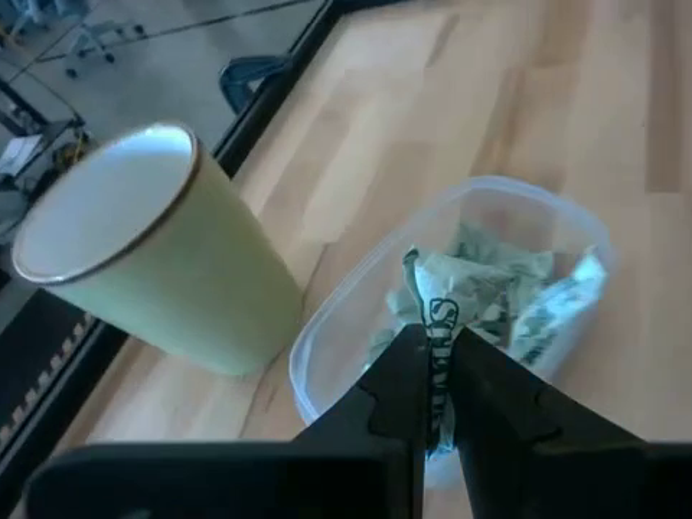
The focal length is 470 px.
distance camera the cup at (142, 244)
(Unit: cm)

Close to 18.1 centimeters.

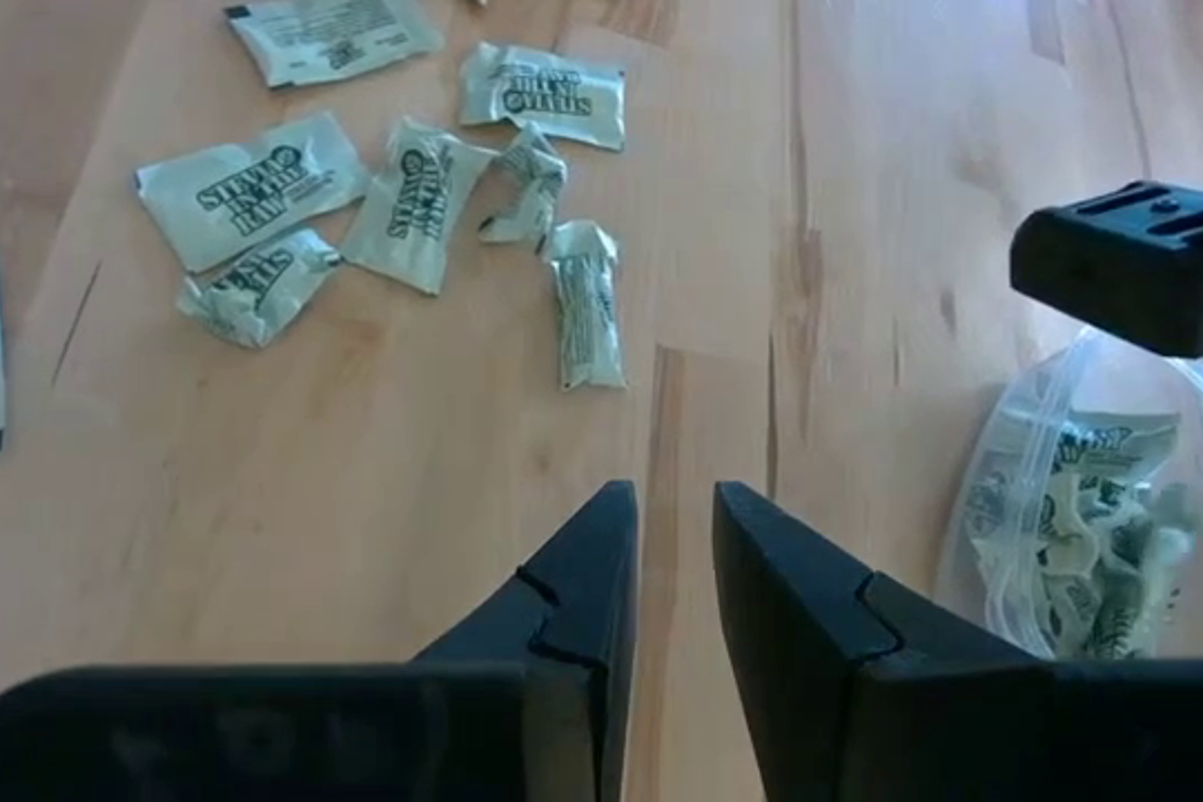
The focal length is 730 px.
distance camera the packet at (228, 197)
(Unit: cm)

Close to 21.3 centimeters.

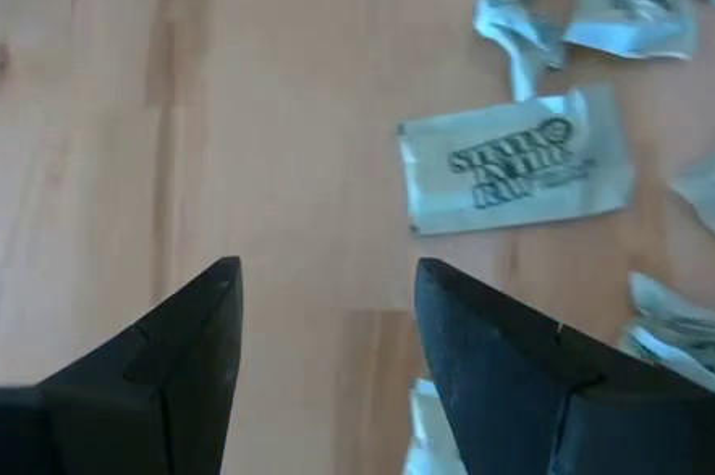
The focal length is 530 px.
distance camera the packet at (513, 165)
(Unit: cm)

Close to 14.4 centimeters.

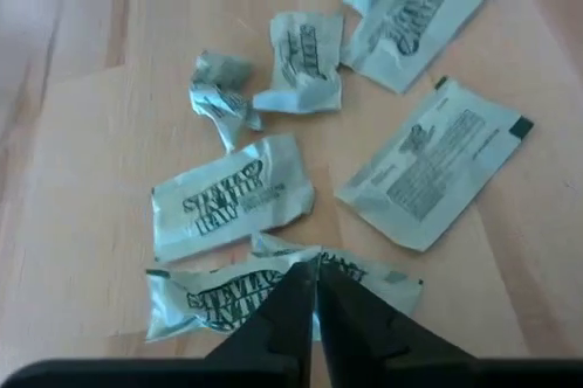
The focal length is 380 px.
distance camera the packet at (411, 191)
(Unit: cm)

Close to 12.4 centimeters.

